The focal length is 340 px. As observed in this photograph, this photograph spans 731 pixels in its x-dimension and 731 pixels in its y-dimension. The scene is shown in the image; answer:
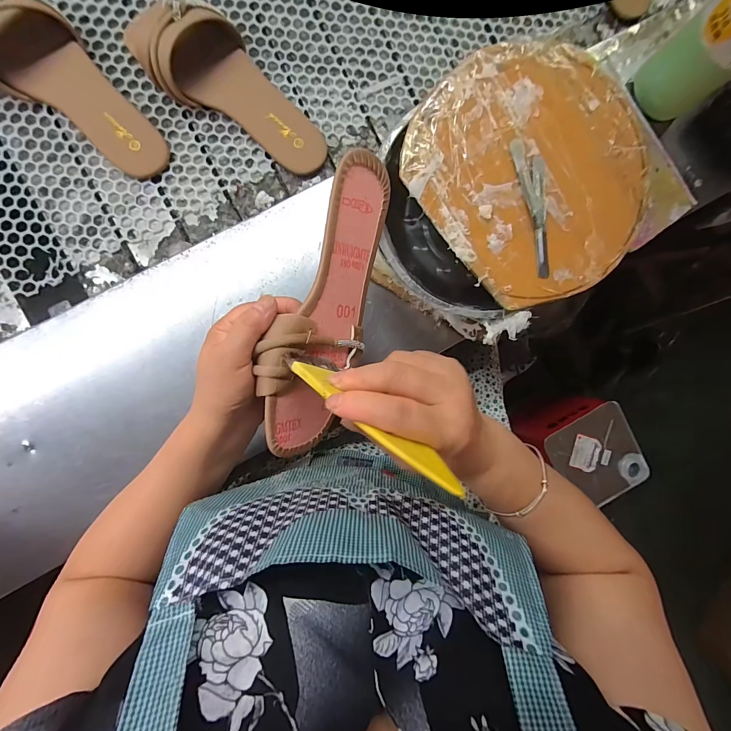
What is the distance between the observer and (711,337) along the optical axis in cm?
104.2

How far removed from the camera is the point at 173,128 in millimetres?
408

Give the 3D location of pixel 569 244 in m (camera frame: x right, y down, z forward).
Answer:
(0.208, -0.123, 0.348)

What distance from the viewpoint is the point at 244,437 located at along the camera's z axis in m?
0.300

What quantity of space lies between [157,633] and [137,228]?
409mm

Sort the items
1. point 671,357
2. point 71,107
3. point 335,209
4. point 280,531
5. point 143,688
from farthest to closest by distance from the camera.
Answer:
point 671,357, point 71,107, point 335,209, point 280,531, point 143,688

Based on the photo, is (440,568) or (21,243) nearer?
(440,568)

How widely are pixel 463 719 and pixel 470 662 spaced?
26 millimetres

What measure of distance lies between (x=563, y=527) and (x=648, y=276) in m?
1.225

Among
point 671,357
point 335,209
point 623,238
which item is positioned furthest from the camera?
point 671,357

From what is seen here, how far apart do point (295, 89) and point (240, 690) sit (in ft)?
1.842

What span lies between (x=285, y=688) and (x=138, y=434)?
0.317 meters

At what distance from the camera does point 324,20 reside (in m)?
0.424

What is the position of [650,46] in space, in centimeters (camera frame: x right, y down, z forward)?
(36.8, -41.1, 44.1)

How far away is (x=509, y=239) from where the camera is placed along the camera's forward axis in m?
0.340

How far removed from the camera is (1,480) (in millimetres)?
374

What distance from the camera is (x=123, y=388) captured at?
1.247 feet

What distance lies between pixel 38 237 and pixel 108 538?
35.1 cm

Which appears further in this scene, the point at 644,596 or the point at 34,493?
the point at 34,493

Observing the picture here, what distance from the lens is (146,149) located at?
15.61 inches

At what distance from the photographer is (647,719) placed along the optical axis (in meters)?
0.194

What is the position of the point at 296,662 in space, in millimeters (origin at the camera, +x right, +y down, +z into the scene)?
(-37, 158, 182)

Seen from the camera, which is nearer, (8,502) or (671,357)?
(8,502)
